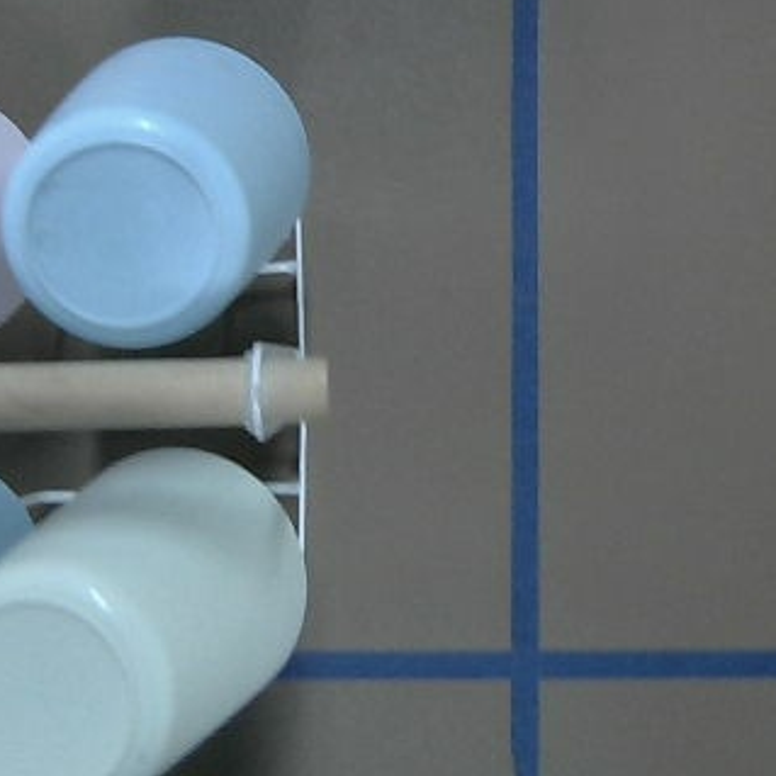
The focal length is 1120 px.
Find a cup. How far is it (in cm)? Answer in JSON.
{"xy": [144, 611], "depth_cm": 24.2}
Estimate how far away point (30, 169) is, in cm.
25.1
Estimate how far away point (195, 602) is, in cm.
25.8
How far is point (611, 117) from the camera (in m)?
0.425
